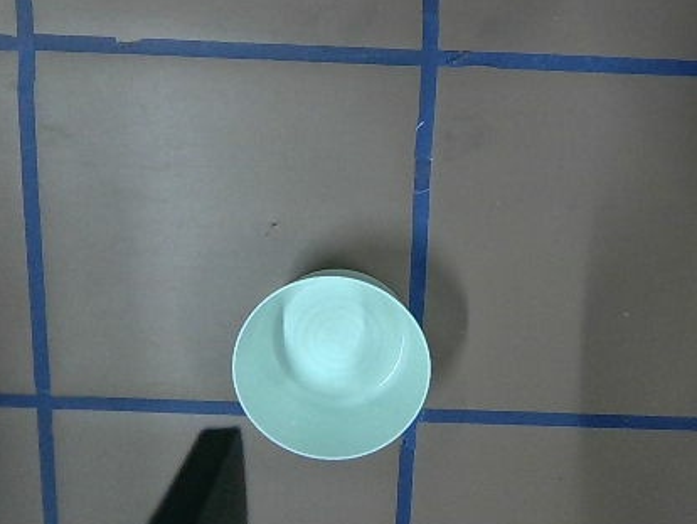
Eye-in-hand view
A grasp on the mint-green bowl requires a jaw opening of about 11.7cm.
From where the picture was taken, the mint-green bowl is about 52.1cm away.
